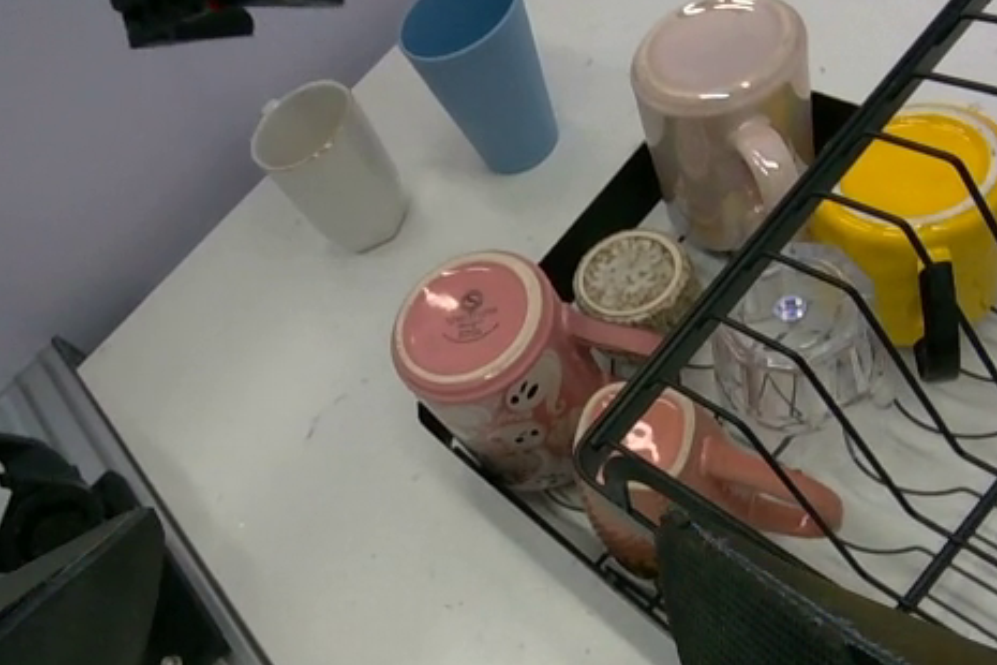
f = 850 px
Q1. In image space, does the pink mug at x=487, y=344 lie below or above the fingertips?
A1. Above

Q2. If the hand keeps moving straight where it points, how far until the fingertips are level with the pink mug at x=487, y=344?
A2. 18.9 centimeters

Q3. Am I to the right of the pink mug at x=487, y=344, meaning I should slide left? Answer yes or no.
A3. No

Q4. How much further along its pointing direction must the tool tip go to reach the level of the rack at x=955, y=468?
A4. 15.0 centimeters

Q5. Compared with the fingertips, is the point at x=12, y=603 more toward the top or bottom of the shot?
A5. Bottom

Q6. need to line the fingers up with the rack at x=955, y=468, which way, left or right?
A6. Right

